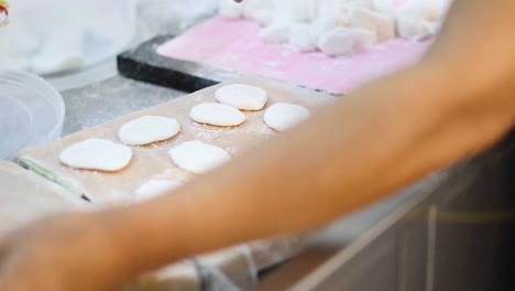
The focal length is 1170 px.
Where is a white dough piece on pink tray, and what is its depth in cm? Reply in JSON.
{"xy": [149, 130], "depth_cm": 133.4}
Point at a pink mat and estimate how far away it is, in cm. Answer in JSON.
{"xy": [285, 58], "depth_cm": 159.7}
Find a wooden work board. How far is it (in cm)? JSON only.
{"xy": [156, 152], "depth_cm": 130.7}
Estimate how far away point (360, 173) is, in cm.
102.1
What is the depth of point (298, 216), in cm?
101.5
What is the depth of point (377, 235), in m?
1.245
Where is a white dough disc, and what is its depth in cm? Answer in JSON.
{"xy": [97, 155], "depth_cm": 128.0}
